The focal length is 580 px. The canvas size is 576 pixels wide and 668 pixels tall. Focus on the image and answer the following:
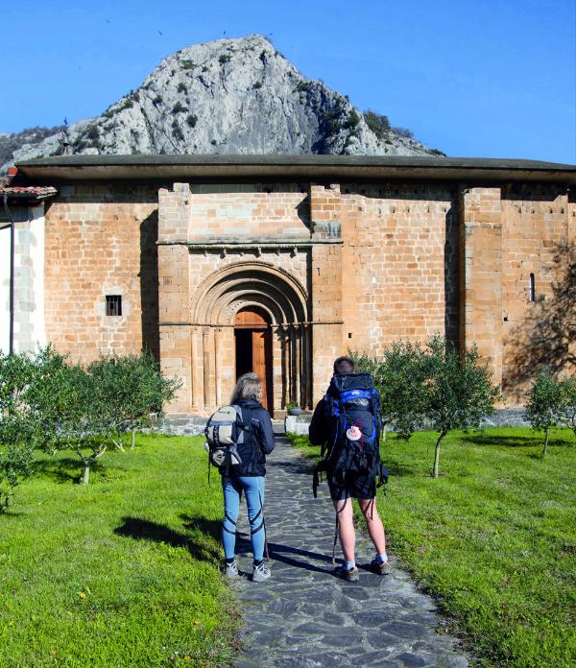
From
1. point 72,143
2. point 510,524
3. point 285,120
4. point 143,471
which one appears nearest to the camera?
point 510,524

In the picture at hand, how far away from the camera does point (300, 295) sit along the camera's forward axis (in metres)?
15.8

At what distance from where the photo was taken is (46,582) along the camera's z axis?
15.3 feet

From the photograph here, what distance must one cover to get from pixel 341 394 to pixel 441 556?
1.86m

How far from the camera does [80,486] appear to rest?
862cm

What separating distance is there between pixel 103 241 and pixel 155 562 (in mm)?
12850

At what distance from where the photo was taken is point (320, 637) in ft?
12.5

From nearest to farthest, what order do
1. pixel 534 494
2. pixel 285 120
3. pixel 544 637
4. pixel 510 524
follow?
pixel 544 637 → pixel 510 524 → pixel 534 494 → pixel 285 120

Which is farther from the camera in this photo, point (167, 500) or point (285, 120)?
point (285, 120)

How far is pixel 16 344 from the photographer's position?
49.1 ft

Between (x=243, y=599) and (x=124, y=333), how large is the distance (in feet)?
41.9

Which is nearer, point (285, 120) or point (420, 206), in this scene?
point (420, 206)

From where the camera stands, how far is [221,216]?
16.0 m

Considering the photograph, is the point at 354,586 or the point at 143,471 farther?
the point at 143,471

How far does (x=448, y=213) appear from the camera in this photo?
55.9 ft

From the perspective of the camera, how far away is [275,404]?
656 inches

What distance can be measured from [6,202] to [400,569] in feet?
45.3

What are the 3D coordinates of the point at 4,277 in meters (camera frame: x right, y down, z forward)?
(-7.38, -1.46, 15.20)

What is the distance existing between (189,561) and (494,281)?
13624mm

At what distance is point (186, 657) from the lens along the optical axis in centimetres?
343

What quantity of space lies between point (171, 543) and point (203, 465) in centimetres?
438

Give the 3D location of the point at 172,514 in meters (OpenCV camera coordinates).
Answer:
(-1.32, 2.07, 6.67)

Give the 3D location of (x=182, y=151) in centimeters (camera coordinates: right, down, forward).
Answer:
(-952, -1656, 5294)
